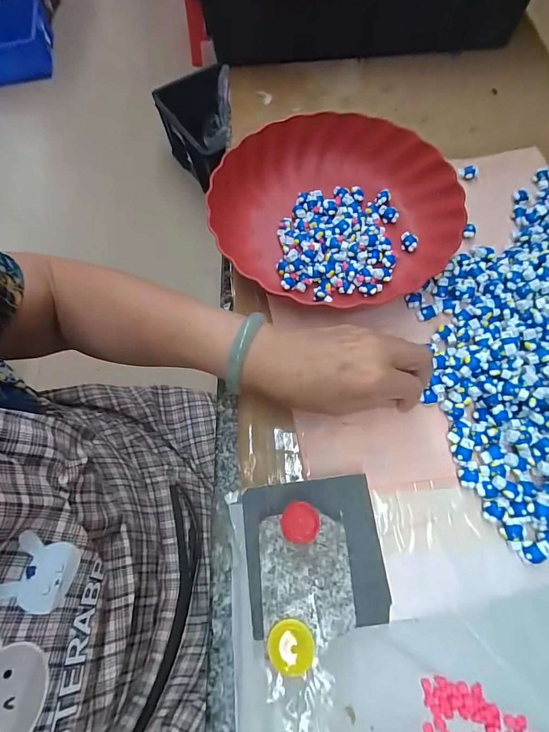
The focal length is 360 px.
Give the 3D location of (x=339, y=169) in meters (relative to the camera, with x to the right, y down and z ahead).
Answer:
(0.078, -0.237, 0.431)

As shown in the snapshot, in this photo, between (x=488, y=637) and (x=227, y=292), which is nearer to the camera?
(x=488, y=637)

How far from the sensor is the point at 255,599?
254 millimetres

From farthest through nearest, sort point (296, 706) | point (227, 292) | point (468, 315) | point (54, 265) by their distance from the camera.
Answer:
point (227, 292) → point (468, 315) → point (54, 265) → point (296, 706)

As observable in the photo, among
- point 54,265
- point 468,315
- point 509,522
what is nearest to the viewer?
point 509,522

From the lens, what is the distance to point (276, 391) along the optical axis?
26.0 centimetres

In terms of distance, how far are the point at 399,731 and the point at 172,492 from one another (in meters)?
0.245

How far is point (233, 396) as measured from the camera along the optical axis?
33.5 cm

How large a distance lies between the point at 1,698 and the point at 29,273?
0.277 m

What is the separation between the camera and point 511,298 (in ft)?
1.111

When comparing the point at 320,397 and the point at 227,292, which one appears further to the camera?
the point at 227,292

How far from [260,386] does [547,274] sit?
290 mm

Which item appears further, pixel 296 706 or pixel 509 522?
pixel 509 522

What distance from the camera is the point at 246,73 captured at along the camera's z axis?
1.746 feet

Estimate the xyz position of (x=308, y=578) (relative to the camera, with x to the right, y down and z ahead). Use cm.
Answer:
(2.3, 14.3, 24.0)

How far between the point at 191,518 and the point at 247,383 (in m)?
0.169

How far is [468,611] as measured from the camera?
258 millimetres

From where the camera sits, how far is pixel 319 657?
0.253 m

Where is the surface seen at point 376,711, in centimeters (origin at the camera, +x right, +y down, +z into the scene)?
(6.9, 23.3, 24.1)

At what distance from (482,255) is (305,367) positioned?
245 millimetres

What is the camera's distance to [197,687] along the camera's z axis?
0.319 m

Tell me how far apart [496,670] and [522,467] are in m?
0.141

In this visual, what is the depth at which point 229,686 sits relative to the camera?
0.254m
